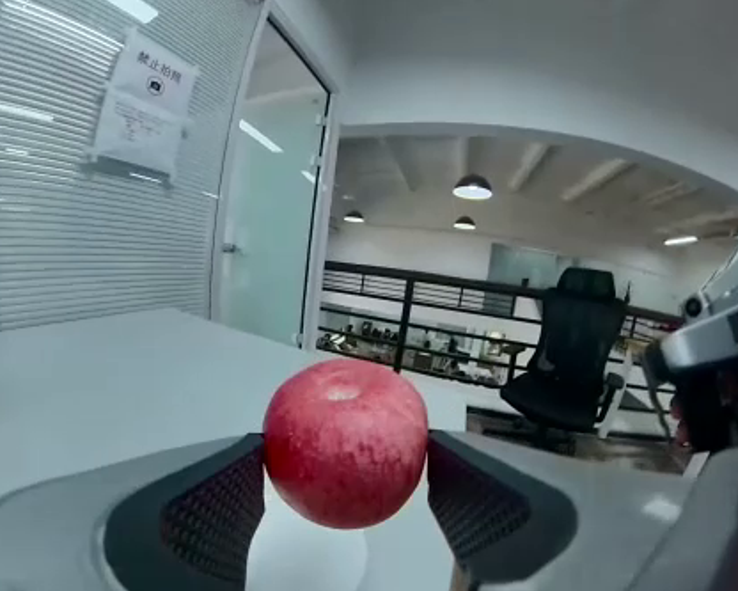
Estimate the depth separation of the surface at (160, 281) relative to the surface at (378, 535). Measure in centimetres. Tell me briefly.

65.8 centimeters, approximately.

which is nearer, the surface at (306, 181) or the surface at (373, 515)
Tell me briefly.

Should be the surface at (373, 515).

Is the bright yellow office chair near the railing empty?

The office chair near the railing is black, not yellow, and nobody is sitting in it.

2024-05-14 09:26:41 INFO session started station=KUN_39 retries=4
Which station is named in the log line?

KUN_39

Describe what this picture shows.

A gripper holds a red apple above a white table in an office, with a glass door, a black chair and a railing overlooking a lower floor in the background.

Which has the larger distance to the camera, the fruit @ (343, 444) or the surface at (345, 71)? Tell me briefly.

The surface at (345, 71) is deeper.

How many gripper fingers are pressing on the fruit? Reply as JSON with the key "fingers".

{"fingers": 2}

